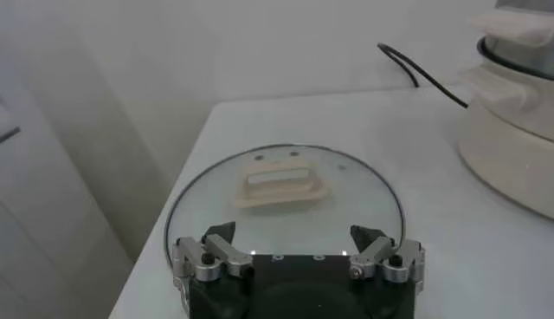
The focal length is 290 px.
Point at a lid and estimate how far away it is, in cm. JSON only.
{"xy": [295, 192], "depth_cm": 32.7}
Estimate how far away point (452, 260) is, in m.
0.278
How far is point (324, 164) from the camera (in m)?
0.418
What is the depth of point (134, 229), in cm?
90.6
